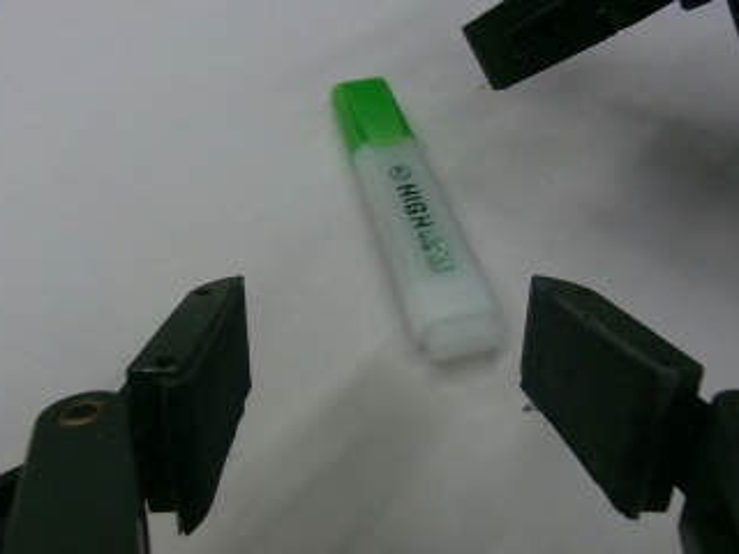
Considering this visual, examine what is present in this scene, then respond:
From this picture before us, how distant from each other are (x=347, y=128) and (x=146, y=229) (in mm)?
84

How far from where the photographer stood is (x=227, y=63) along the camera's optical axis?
23.4 cm

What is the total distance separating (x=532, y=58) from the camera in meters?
0.15

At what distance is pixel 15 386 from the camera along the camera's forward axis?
137mm

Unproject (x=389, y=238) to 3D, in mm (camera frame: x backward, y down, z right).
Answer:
(-162, -12, 6)

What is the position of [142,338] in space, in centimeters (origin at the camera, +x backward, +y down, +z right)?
(-14.7, 1.8, -6.8)

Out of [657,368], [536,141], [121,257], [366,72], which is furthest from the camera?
[366,72]

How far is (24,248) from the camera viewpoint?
6.52 inches

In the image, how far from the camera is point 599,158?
0.20 meters

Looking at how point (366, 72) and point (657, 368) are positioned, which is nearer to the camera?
point (657, 368)

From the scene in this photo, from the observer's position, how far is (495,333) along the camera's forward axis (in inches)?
5.86

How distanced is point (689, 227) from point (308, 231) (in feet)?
0.44

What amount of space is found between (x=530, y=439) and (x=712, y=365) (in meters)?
0.06

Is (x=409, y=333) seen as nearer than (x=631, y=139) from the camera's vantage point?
Yes

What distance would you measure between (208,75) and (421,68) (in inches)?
3.89

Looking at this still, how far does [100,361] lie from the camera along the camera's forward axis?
14.3 centimetres

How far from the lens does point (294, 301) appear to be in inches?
6.19

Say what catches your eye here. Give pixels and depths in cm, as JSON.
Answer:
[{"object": "highlighter", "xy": [419, 257], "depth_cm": 15.6}]
